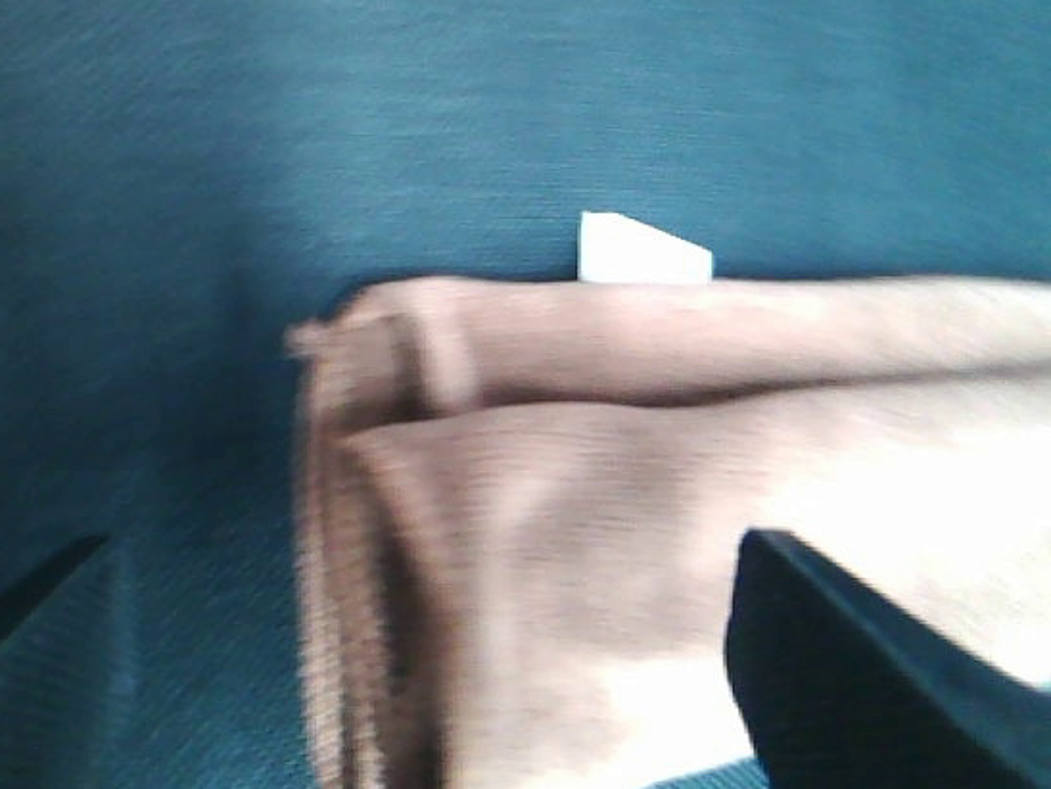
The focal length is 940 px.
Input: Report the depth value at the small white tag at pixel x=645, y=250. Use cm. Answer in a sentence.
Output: In this image, the depth of the small white tag at pixel x=645, y=250 is roughly 19.1 cm.
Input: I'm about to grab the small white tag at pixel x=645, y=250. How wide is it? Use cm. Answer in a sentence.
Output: Edge to edge, the small white tag at pixel x=645, y=250 spans 1.2 cm.
